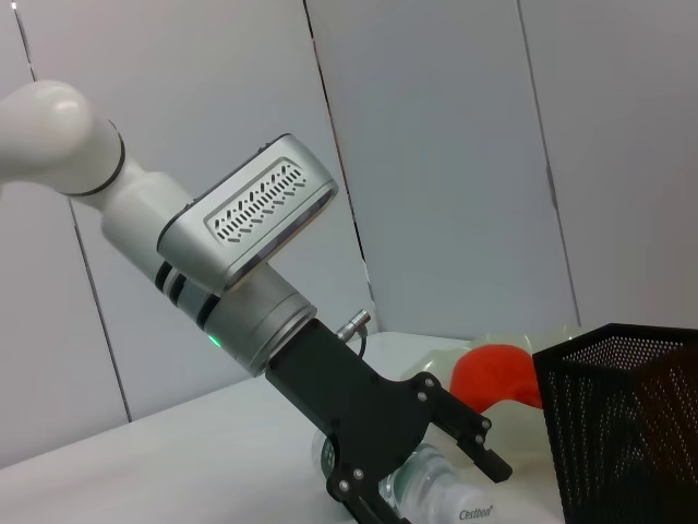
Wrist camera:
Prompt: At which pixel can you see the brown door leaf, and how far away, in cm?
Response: Not found.

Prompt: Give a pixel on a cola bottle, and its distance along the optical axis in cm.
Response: Cola bottle not visible.

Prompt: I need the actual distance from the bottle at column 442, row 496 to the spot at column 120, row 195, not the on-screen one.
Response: ~27.4 cm.

